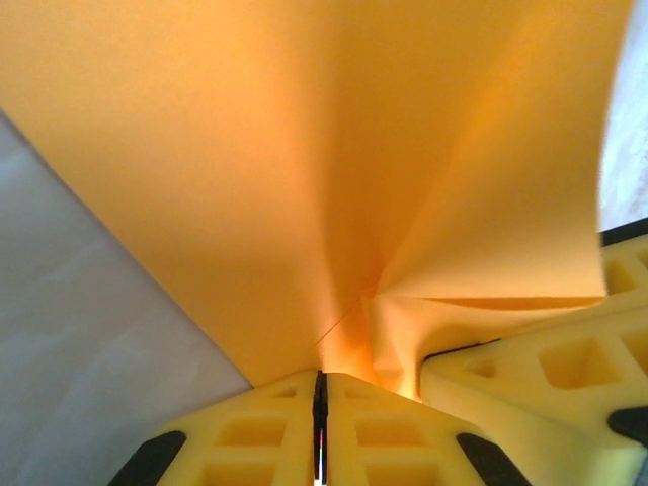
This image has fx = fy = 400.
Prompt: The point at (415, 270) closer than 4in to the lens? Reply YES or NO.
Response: YES

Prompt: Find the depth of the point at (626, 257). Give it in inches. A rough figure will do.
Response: roughly 3in

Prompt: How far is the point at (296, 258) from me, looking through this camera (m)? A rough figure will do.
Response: roughly 0.07m

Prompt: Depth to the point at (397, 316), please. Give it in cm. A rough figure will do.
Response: roughly 9cm

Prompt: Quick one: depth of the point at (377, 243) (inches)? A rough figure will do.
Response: roughly 3in

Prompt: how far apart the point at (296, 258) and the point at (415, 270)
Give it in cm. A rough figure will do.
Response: roughly 3cm

